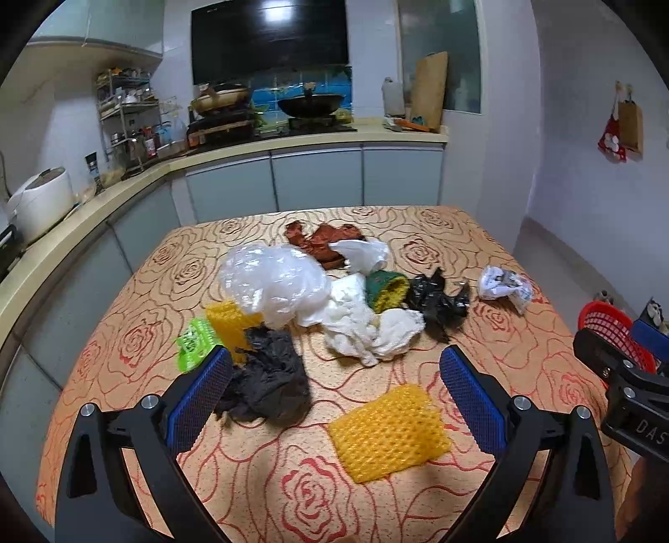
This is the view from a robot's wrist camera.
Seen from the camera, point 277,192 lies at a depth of 0.98 m.
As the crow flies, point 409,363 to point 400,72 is 1.62 m.
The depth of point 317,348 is 0.24 m.
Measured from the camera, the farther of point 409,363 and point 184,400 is point 409,363.
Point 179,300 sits 0.30 m from the camera.
